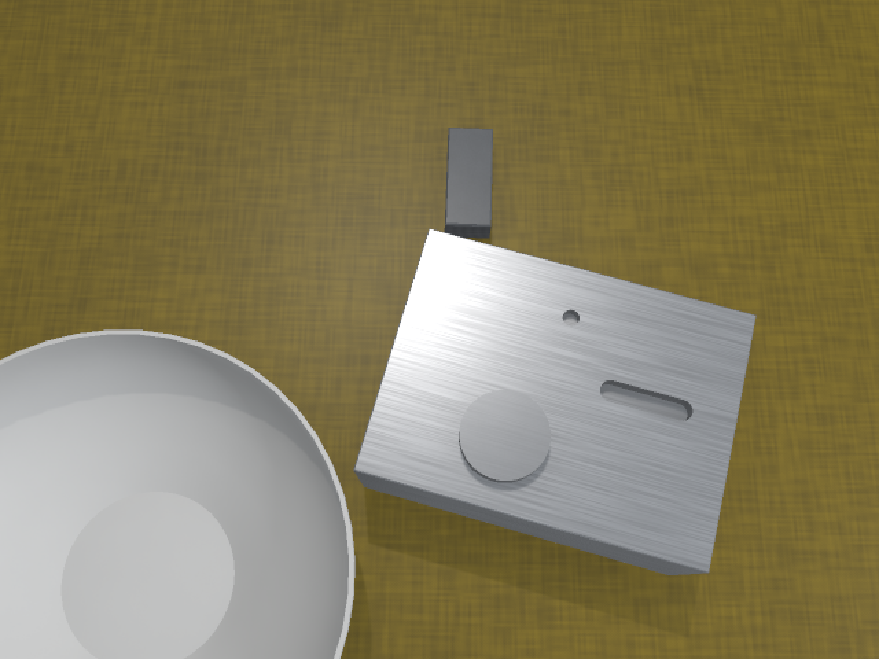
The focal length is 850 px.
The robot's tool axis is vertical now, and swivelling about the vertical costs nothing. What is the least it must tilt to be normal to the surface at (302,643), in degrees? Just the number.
41
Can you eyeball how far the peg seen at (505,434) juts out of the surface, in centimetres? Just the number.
0.7
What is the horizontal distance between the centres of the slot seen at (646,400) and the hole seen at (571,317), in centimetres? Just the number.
4.5
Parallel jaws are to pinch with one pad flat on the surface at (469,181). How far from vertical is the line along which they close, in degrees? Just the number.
0
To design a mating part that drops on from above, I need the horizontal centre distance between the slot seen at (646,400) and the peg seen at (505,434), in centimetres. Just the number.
6.0
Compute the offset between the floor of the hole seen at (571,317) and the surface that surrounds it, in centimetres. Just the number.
0.5
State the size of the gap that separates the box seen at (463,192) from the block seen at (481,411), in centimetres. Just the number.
2.1
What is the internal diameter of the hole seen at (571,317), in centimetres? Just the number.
0.7
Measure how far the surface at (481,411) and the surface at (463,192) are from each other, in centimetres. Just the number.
12.8
